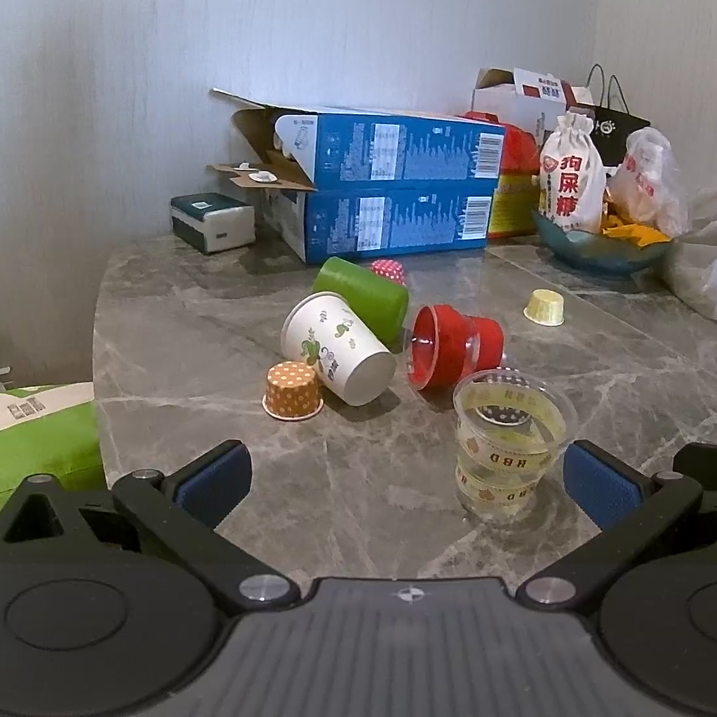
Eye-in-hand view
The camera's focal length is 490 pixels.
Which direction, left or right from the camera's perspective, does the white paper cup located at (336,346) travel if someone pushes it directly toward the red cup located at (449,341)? right
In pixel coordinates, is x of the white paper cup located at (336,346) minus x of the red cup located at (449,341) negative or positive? negative
